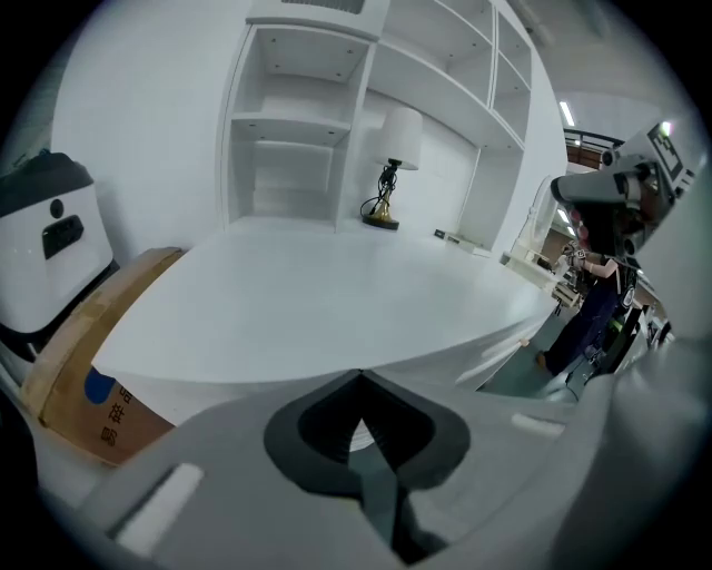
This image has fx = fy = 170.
The white tabletop at <333, 301> or the spot at pixel <353, 327>, which one's closer? It looks like the spot at pixel <353, 327> is nearer.
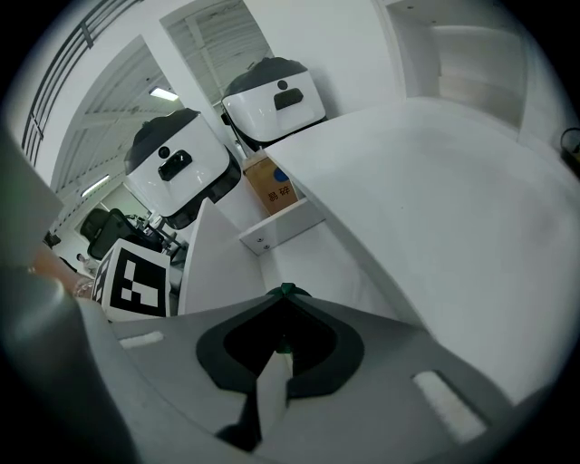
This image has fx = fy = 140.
The spot at pixel <258, 205> or the open drawer at <313, 258>, which one's closer? It looks like the open drawer at <313, 258> is nearer.
